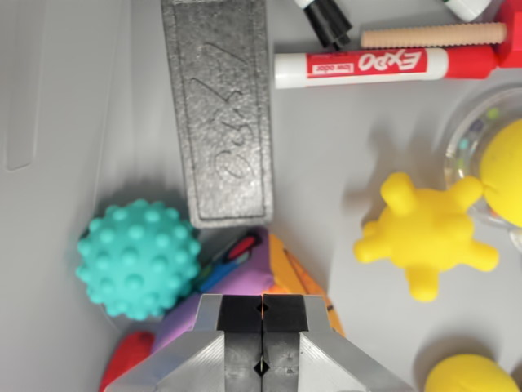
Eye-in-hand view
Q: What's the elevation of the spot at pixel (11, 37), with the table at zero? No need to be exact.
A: 9 centimetres
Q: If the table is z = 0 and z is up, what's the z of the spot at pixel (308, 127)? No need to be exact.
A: 0 centimetres
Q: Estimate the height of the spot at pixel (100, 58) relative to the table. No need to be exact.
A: 3 centimetres
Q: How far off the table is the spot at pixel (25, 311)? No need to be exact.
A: 7 centimetres
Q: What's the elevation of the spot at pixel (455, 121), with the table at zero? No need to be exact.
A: 0 centimetres
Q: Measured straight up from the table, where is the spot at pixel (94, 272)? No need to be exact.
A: 5 centimetres
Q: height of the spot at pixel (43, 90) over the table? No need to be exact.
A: 7 centimetres
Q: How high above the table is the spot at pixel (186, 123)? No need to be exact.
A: 3 centimetres
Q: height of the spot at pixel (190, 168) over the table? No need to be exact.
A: 3 centimetres
